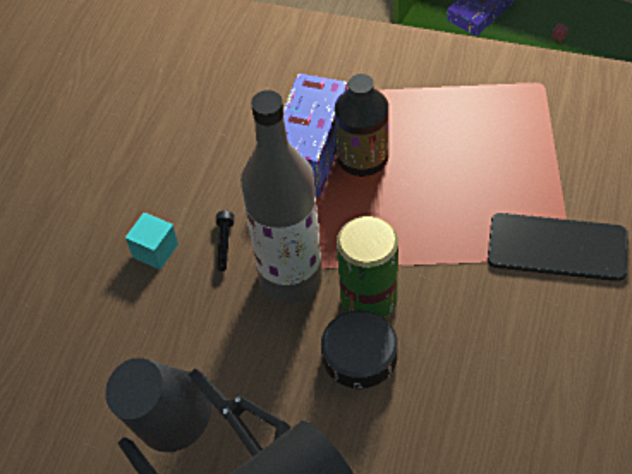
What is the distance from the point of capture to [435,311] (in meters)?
1.23

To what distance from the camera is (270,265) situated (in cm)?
118.8

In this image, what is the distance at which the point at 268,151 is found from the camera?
1059 mm

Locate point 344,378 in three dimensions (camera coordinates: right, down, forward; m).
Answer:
(0.031, 0.154, 1.162)

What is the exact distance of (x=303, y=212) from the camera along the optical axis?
111.8 cm

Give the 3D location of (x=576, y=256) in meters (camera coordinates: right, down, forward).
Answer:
(0.304, 0.023, 1.252)

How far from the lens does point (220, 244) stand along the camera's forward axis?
4.204ft

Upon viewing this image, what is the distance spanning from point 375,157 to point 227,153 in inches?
7.72

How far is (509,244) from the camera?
126.7cm

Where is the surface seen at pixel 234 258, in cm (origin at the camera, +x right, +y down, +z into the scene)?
(-9.8, 2.6, 128.9)

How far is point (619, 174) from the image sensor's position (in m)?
1.33

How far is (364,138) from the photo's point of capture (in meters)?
1.29

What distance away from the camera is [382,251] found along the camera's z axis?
1.14 meters
